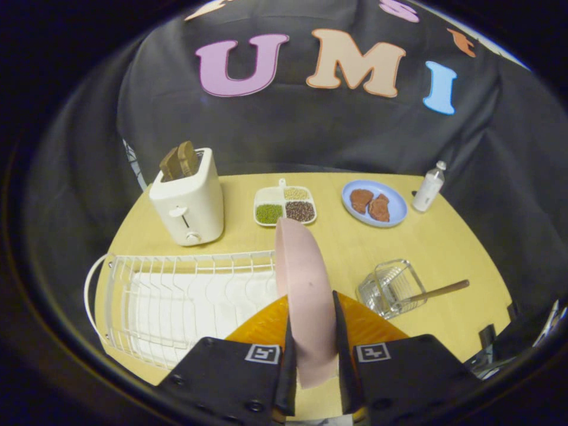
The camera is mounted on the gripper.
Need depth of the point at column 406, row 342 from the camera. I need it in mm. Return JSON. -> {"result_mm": 51}
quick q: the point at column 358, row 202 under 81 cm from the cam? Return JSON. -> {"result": true}
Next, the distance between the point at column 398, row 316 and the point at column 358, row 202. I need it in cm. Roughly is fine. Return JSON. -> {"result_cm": 38}
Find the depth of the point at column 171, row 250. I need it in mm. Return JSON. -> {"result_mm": 409}
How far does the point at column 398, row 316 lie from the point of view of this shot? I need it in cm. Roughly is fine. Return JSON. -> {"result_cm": 28}
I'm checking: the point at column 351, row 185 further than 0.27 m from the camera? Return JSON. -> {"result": true}
